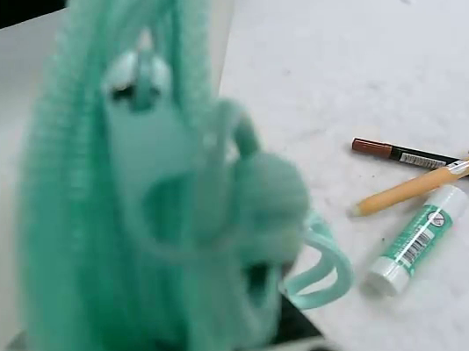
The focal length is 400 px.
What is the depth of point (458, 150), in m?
0.28
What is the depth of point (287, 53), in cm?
34.5
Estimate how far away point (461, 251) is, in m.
0.24
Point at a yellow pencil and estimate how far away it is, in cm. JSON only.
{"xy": [450, 173], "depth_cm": 24.8}
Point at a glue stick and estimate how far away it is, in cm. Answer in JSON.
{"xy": [392, 272], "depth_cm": 22.0}
